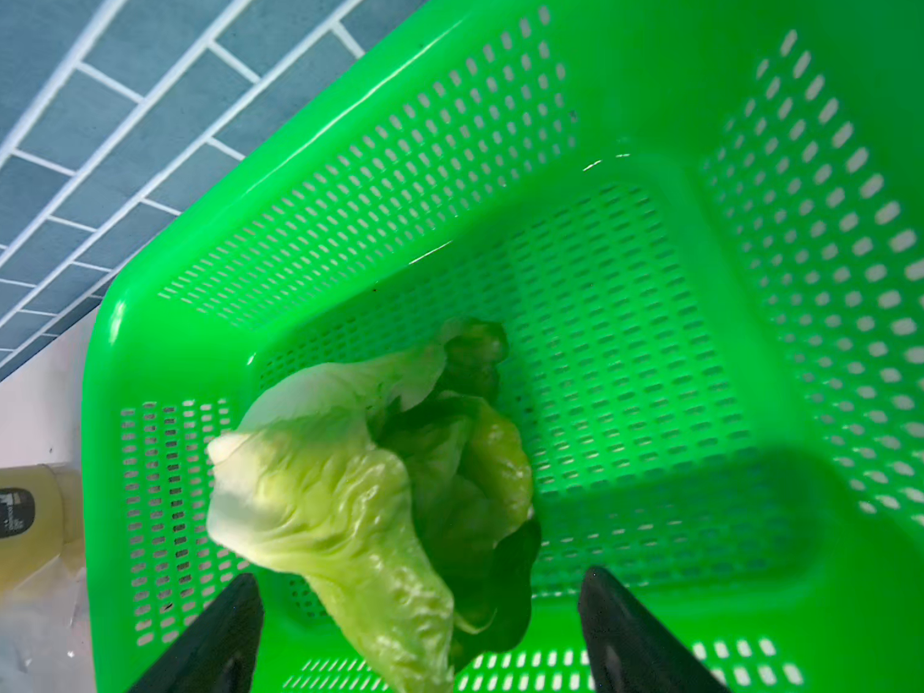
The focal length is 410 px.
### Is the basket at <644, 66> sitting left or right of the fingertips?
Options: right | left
right

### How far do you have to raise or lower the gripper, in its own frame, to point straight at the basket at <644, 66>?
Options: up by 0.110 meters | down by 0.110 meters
up by 0.110 meters

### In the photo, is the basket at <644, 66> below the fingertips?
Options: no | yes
no

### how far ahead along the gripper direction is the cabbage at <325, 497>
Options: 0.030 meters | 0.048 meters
0.048 meters

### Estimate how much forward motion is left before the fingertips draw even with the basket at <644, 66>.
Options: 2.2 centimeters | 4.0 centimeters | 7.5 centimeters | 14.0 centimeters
14.0 centimeters

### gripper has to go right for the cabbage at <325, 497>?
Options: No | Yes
No

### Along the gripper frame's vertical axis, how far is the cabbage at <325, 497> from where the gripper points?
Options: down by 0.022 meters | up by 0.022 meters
down by 0.022 meters

